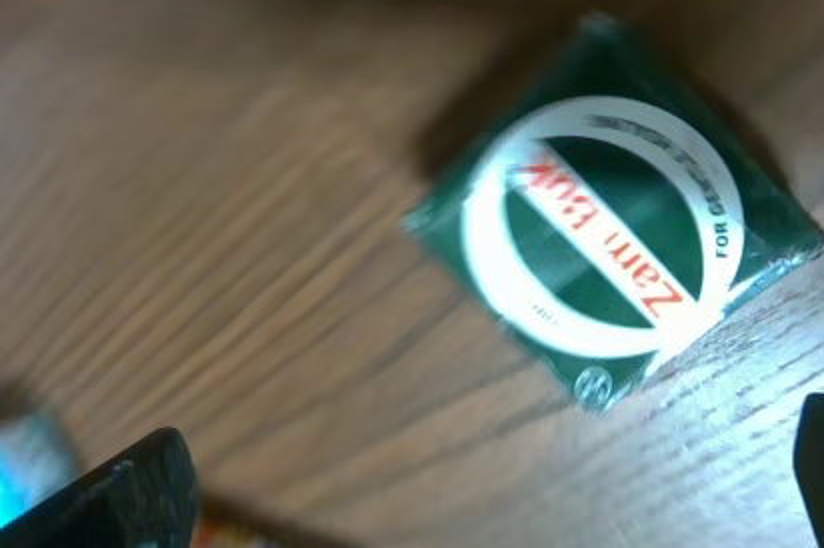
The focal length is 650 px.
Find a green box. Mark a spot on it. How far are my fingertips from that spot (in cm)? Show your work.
Where the fingertips would meet: at (472, 471), depth ≈ 9.5 cm
Green box: at (607, 219), depth ≈ 13.0 cm
Forward = object depth - fingertip depth = 13.0 - 9.5 = 3.5 cm
Right of the fingertips ≈ 2.7 cm
Down from the fingertips ≈ -3.8 cm
Distance = √(forward² + right² + down²) = √(3.5² + 2.7² + (-3.8)²) = 5.8 cm
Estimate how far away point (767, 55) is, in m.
0.14
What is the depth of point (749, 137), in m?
0.14
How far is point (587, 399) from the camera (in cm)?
14.7
